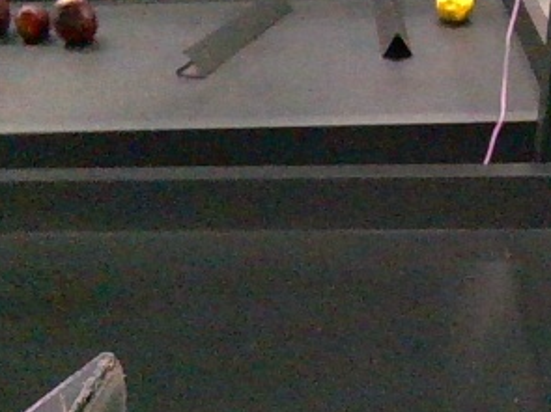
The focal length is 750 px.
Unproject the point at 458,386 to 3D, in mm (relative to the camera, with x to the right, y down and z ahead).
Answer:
(157, 156, 621)

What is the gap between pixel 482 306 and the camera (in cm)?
70.2

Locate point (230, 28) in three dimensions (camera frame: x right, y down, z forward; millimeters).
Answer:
(-76, -313, 1338)

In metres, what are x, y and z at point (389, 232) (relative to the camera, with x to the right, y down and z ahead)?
(0.127, 0.029, 0.821)

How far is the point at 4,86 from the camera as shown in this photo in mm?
1251

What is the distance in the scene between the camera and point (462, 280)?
738mm

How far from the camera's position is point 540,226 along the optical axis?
0.80 m

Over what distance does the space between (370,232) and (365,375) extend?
0.716ft

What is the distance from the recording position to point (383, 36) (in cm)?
128.0

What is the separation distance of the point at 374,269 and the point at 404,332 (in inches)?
3.90

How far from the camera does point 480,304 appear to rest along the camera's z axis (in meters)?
0.70

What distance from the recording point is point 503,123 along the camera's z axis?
856 mm

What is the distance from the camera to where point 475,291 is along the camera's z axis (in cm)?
72.2

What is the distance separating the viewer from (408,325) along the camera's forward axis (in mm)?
690

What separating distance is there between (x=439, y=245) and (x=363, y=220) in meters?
0.09
